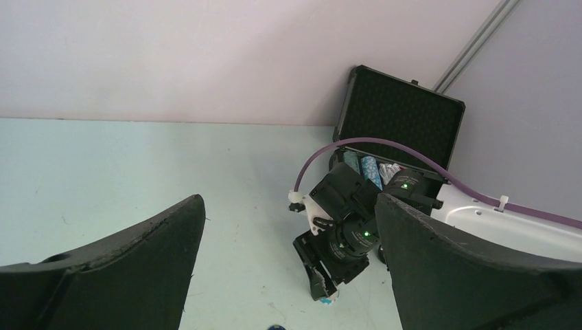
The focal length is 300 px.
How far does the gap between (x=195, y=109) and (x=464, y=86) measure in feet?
2.434

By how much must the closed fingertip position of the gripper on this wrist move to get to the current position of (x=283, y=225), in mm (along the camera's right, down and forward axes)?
(-18, 102, 442)

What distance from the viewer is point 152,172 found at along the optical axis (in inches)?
22.52

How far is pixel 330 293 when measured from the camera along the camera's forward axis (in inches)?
18.06

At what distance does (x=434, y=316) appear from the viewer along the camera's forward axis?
0.291 ft

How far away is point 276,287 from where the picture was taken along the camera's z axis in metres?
0.505

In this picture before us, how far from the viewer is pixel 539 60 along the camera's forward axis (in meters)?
0.678

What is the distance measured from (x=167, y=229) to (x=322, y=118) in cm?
77.1

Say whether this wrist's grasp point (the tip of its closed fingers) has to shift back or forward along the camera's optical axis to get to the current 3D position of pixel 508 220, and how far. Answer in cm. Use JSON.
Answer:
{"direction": "forward", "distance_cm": 14.2}

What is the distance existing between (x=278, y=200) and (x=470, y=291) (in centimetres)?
56.6

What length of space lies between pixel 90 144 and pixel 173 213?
570mm

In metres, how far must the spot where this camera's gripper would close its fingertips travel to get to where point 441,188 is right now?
0.254

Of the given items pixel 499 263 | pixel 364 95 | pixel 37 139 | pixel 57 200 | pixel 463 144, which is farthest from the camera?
pixel 463 144

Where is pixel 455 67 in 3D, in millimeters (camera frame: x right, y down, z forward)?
(469, -283, 843)

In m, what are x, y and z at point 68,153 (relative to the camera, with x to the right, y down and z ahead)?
(-0.412, -0.023, 0.537)

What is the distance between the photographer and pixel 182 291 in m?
0.119

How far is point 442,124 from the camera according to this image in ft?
2.576

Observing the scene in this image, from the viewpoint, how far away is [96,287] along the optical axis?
0.068 m

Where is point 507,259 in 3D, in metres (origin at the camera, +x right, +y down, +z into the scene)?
(0.050, 0.022, 0.069)

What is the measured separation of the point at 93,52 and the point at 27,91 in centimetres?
14.4

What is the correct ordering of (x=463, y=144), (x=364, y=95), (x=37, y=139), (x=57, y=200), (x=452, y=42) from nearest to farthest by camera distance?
(x=57, y=200) < (x=37, y=139) < (x=364, y=95) < (x=452, y=42) < (x=463, y=144)

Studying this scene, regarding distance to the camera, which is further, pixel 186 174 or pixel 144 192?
pixel 186 174

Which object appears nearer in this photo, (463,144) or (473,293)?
(473,293)

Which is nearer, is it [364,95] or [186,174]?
[186,174]

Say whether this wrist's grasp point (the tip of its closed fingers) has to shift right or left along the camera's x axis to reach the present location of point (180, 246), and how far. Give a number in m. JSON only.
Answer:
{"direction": "left", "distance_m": 0.043}

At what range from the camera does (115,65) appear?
1.796 feet

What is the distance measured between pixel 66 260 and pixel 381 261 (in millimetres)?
618
